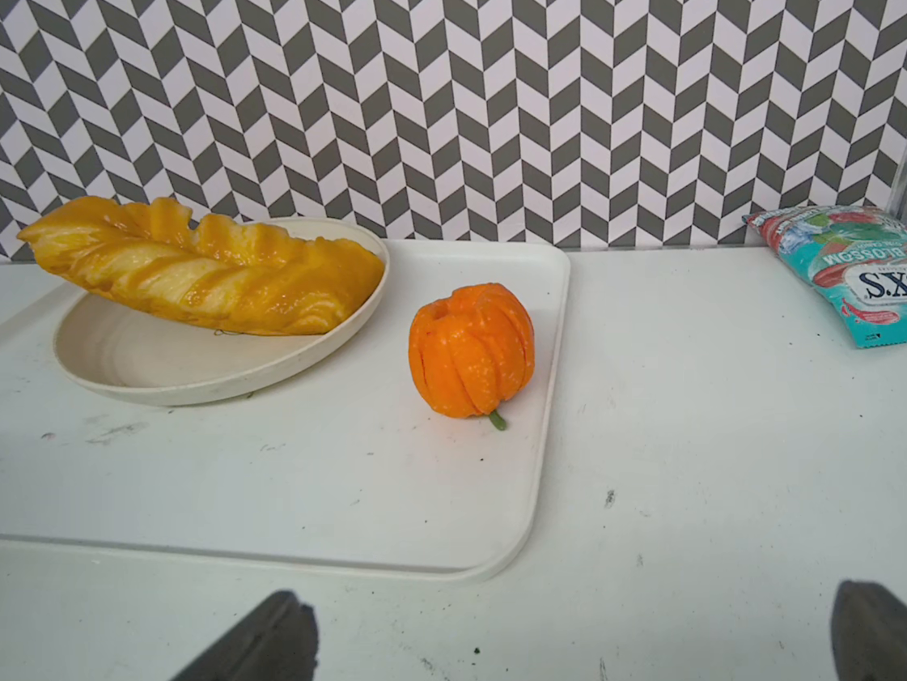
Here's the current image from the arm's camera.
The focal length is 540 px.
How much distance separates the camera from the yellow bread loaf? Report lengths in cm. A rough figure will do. 35 cm
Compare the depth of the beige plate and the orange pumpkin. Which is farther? The beige plate
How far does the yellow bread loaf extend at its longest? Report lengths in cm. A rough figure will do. 23 cm
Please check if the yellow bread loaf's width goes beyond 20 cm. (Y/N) N
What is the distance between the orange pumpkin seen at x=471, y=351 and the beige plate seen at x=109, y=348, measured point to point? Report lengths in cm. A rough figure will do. 25 cm
